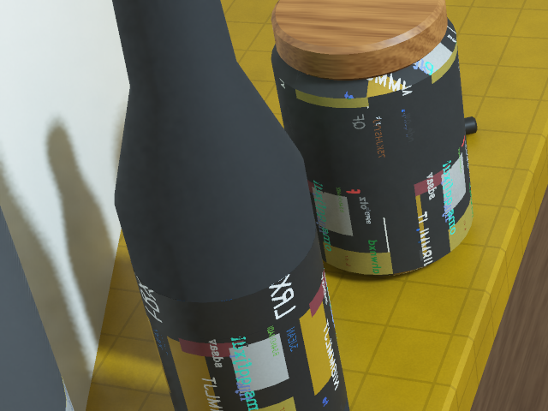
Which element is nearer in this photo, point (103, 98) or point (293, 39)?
point (293, 39)

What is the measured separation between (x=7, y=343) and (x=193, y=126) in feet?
0.370

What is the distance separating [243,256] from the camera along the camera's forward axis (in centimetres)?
41.1

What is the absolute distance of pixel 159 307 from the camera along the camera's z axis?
0.433 meters

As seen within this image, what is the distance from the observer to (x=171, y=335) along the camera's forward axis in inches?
17.23

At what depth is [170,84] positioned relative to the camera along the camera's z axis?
39.0 centimetres

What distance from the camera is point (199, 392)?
449 millimetres

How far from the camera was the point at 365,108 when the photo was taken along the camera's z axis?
0.532m

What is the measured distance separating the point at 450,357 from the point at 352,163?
3.36 inches

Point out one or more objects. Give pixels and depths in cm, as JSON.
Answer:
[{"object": "jar", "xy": [376, 128], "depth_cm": 53.8}]

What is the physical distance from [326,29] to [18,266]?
24.7 cm

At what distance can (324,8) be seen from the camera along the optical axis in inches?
21.53

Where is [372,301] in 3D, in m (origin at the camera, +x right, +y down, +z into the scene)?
(0.041, 0.040, 0.580)

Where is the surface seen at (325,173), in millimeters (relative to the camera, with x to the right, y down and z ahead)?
(21, -13, 559)

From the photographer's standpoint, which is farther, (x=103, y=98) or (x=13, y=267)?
(x=103, y=98)

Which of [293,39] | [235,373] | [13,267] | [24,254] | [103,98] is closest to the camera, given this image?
[13,267]

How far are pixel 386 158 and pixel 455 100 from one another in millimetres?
37

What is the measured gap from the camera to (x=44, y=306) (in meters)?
0.518
